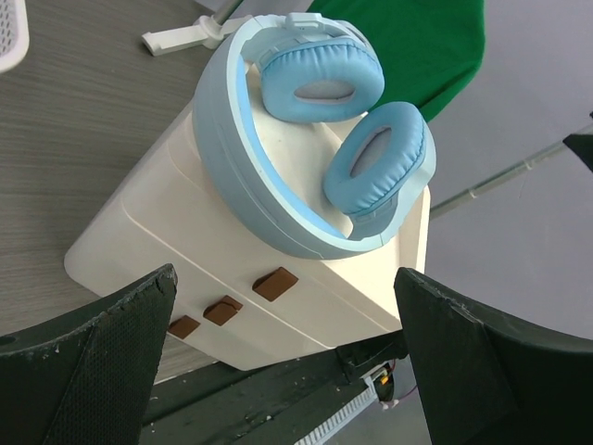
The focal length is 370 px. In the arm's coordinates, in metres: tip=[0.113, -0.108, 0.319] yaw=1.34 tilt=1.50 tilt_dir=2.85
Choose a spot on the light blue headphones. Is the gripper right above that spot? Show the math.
Light blue headphones: at (318, 65)
Spot straight below the gripper: (61, 382)
Error right in the picture ≈ 0.027 m
Error up in the picture ≈ 0.176 m
Picture right, in the arm's axes = (cos(yaw), sin(yaw)) = (cos(1.34), sin(1.34)) = (0.229, 0.973)
Picture up, in the arm's axes = (-sin(yaw), cos(yaw)) = (-0.973, 0.229)
Move = error right × picture right + error up × picture up = 0.027 × (0.229, 0.973) + 0.176 × (-0.973, 0.229) = (-0.165, 0.067) m
Target = tip + move = (0.113, -0.108) + (-0.165, 0.067) = (-0.052, -0.041) m
Length of the move = √((-0.165)² + 0.067²) = 0.178 m
Lined up (within 0.02 m)? 0.178 ≥ 0.02, so no
